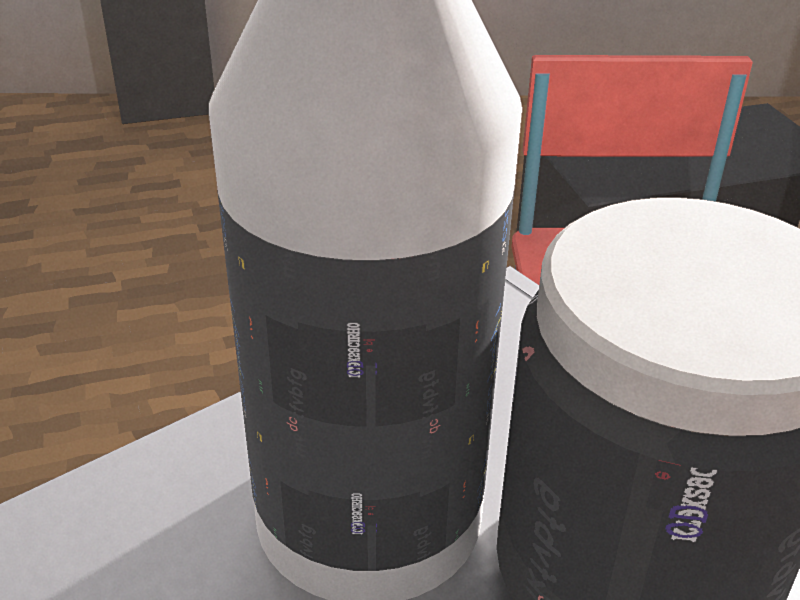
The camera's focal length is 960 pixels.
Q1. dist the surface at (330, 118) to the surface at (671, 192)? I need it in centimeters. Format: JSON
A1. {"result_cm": 236.8}

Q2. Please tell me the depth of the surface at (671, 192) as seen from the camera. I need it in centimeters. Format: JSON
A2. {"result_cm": 243.3}

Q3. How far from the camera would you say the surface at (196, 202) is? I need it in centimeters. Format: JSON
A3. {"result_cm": 301.7}

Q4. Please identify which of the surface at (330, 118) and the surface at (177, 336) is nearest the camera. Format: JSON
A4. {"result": "surface at (330, 118)"}

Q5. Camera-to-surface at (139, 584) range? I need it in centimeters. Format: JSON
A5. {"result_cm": 27.0}

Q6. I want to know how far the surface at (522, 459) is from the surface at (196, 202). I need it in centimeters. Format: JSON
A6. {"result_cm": 288.3}

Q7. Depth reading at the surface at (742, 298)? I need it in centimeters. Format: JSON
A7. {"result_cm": 20.9}

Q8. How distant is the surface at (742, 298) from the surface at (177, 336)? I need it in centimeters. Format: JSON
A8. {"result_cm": 236.8}

